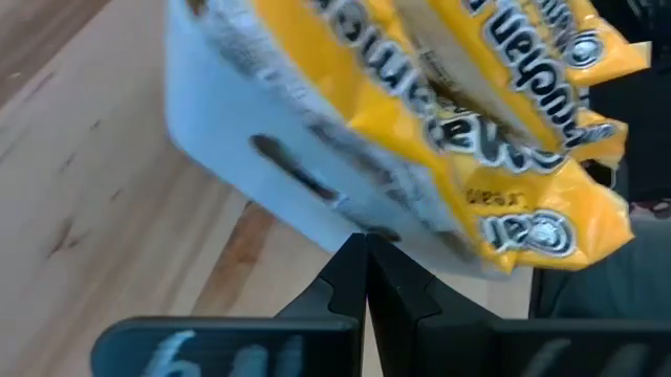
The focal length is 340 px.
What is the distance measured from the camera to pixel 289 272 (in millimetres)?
158

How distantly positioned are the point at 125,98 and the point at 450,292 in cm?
13.7

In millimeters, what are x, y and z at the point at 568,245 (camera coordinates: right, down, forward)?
(70, 16, 102)

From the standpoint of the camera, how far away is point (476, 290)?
0.23m

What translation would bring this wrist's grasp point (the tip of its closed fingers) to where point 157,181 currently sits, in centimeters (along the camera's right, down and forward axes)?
(-8.1, -2.3, 2.4)

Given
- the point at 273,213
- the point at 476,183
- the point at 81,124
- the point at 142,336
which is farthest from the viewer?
the point at 273,213

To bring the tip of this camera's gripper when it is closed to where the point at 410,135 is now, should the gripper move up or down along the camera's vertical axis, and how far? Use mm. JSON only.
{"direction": "up", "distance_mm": 33}

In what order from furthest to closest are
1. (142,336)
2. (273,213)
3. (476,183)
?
(273,213) → (476,183) → (142,336)

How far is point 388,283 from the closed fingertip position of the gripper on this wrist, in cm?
3.4

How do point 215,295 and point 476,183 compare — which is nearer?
point 476,183

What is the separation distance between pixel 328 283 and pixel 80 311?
0.10m

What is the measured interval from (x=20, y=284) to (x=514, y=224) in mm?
157

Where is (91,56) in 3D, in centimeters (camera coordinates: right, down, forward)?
(-9.5, -5.2, 12.9)

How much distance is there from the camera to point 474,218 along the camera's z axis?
0.335ft

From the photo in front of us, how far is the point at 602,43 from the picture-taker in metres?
0.14

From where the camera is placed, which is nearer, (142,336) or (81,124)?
(142,336)

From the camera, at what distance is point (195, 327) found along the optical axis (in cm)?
3.5

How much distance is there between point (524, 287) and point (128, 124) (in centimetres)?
27.7

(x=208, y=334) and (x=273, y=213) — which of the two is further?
(x=273, y=213)

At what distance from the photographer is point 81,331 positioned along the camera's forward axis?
0.371 feet

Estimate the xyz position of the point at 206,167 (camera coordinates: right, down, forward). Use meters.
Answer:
(-0.056, -0.010, 0.144)

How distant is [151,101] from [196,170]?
0.109 feet

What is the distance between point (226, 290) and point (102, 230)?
5.1 centimetres

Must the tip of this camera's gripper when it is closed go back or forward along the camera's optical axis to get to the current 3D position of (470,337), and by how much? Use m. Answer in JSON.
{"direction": "back", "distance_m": 0.067}

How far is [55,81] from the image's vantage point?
0.399 feet

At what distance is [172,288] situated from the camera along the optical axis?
13.0 cm

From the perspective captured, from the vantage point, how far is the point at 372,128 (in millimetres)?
84
